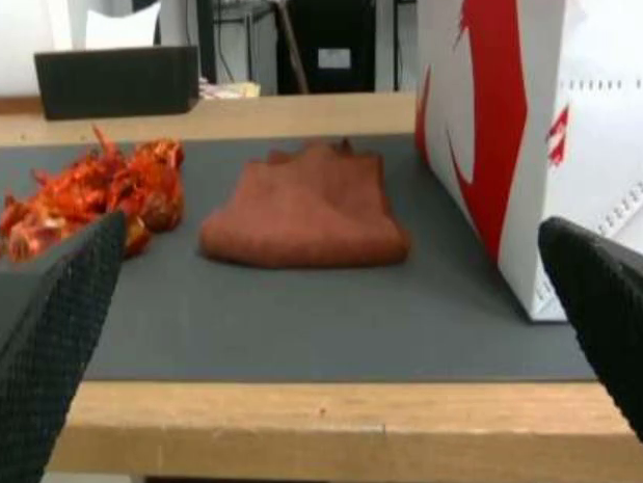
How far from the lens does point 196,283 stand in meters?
0.33

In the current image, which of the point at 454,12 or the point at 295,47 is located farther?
the point at 295,47

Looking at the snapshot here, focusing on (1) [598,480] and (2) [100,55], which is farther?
(2) [100,55]

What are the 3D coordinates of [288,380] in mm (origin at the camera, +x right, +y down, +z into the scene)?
(-17, 51, 249)

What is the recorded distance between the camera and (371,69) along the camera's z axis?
2782 mm

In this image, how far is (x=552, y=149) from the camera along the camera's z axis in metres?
0.26

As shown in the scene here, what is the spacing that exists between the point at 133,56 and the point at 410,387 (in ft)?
2.09

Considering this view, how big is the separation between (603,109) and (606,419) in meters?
0.11

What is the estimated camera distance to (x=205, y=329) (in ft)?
0.93

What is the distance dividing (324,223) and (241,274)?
0.06 meters

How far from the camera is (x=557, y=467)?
0.23 m

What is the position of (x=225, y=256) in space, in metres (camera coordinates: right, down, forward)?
(-0.066, 0.007, 0.346)

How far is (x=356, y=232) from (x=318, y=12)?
253.3cm

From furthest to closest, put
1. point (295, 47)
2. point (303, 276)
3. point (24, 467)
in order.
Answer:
point (295, 47) → point (303, 276) → point (24, 467)

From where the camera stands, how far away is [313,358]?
263 mm

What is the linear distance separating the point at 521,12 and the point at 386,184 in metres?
0.21

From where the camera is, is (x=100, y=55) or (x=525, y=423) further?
(x=100, y=55)

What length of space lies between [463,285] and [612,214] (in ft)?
0.28

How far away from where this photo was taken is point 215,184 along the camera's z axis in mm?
483

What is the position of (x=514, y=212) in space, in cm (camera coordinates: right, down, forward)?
(10.9, -1.3, 29.6)

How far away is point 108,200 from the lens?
38.4 centimetres

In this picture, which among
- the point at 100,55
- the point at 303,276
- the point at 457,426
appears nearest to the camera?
the point at 457,426

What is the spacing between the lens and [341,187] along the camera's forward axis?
1.373 feet
